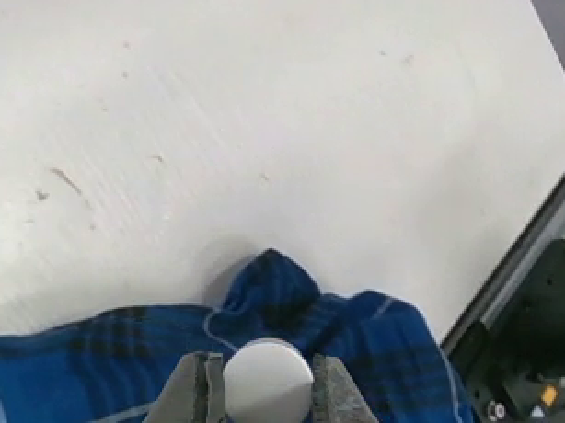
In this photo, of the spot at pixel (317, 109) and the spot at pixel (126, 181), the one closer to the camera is the spot at pixel (126, 181).
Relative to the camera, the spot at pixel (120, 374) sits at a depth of 34.4 cm.
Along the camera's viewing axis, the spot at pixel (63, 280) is 38.2 cm out.
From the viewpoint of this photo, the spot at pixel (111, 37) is 42.9 cm away.
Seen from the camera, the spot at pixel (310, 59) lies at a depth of 52.5 cm.
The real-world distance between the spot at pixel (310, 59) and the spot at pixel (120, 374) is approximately 26.2 cm.
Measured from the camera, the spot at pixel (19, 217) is 37.4 cm away.
